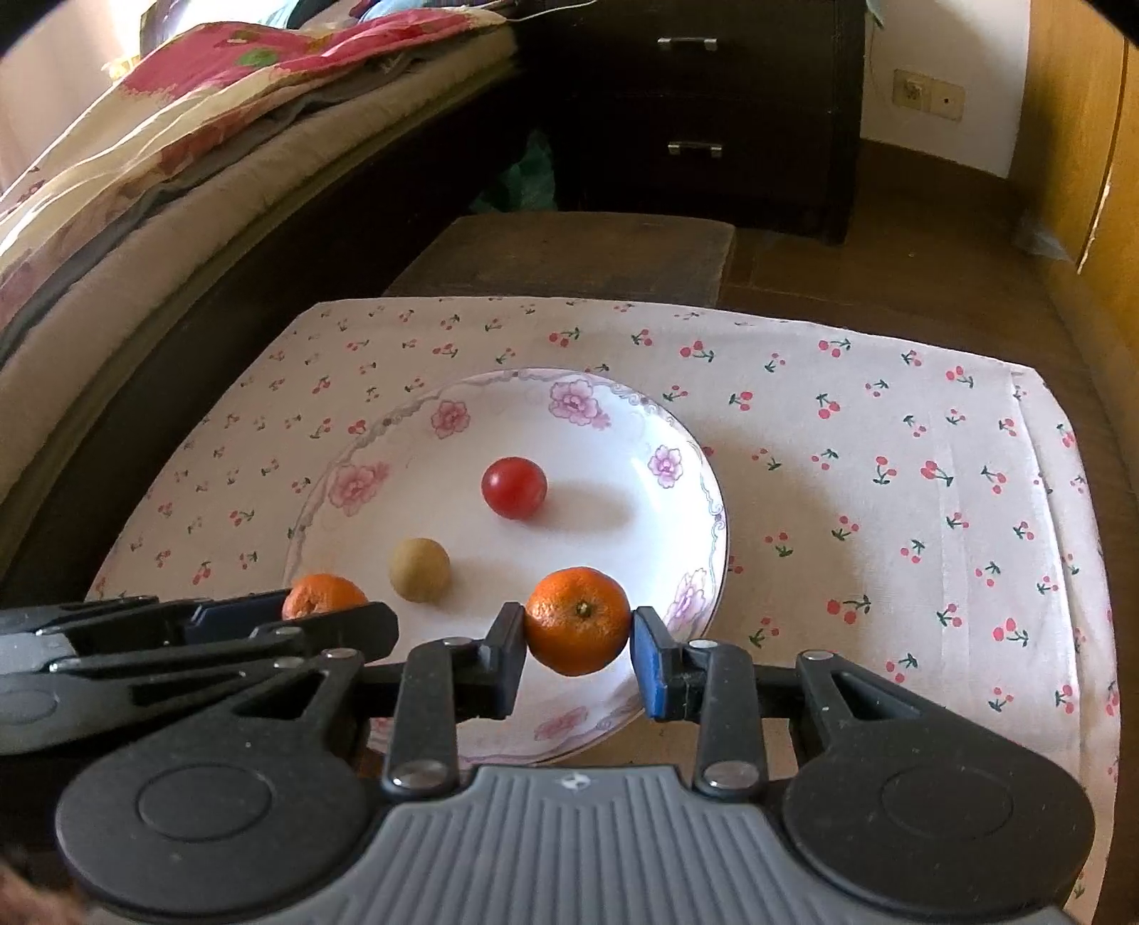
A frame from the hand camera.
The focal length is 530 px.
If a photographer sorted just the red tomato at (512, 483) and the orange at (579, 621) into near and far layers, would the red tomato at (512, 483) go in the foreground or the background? The background
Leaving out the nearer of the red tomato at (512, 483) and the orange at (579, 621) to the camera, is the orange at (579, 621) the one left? No
